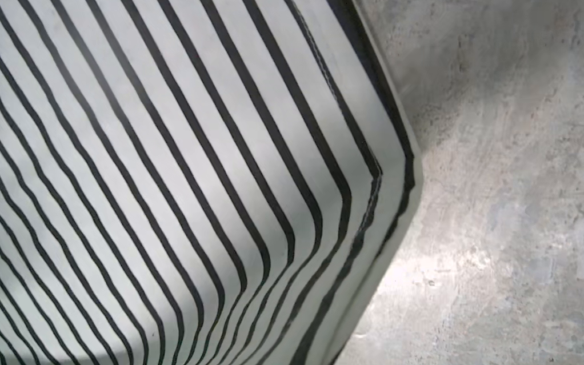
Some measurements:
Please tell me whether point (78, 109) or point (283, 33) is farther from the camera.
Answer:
Probably point (78, 109).
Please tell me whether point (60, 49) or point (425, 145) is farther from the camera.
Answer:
Probably point (60, 49).
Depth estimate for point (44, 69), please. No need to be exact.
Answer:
Approximately 0.22 m.
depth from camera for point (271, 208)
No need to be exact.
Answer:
It's about 0.20 m away.
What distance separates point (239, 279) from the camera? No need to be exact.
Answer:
Close to 0.21 m.
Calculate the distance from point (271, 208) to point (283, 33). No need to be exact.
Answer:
About 0.08 m.
